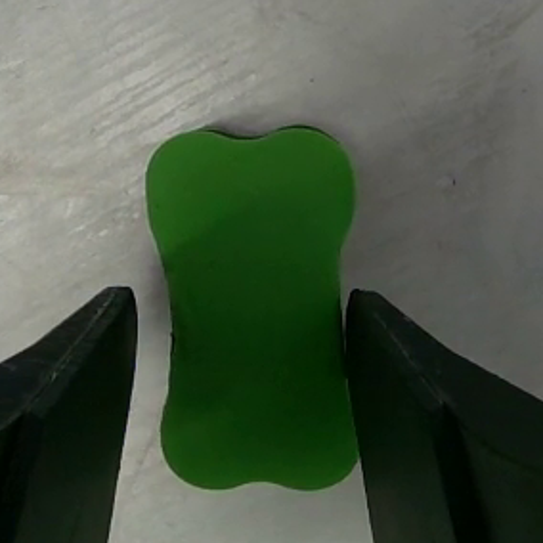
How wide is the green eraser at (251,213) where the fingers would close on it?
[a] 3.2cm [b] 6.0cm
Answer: a
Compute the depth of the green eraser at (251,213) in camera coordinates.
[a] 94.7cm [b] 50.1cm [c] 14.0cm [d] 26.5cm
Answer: c
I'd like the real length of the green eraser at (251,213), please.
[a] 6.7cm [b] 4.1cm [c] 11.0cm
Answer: a
